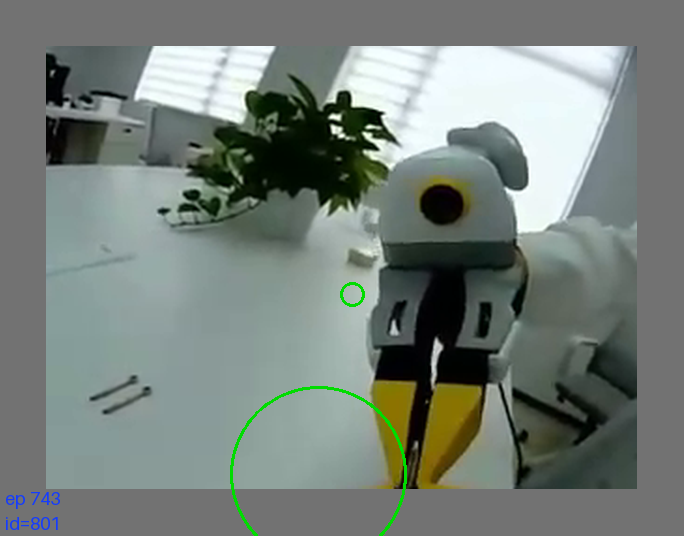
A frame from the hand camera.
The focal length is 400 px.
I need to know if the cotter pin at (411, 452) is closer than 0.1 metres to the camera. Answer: No
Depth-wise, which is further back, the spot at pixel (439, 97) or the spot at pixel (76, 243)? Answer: The spot at pixel (439, 97) lies farther out.
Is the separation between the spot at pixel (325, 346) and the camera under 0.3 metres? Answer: No
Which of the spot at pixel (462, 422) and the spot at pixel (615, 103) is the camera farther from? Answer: It's the spot at pixel (615, 103).
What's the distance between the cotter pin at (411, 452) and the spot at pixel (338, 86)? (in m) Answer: They're about 2.89 metres apart.
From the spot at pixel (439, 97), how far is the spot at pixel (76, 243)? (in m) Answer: Straight line: 2.43 metres.
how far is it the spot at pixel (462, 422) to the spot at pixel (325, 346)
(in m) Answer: The distance is about 0.35 metres.
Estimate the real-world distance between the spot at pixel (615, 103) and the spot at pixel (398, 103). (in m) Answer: Around 1.47 metres.
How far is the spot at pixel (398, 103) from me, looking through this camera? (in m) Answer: That's 2.53 metres.
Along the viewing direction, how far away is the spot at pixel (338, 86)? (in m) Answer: It's roughly 2.67 metres from the lens.
